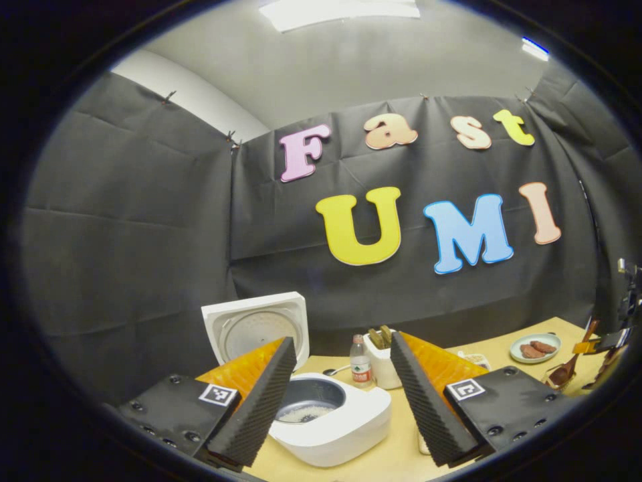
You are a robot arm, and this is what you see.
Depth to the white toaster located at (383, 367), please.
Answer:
approximately 20.4 in
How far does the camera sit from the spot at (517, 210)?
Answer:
approximately 23.8 in
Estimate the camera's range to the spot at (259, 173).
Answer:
approximately 45.0 in
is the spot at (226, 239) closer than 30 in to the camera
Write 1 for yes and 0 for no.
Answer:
0
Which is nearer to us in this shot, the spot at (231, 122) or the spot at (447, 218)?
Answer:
the spot at (447, 218)
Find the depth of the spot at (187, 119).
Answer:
approximately 33.0 in
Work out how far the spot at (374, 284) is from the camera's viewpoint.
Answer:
approximately 32.5 in
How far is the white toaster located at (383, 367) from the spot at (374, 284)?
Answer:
approximately 15.2 in
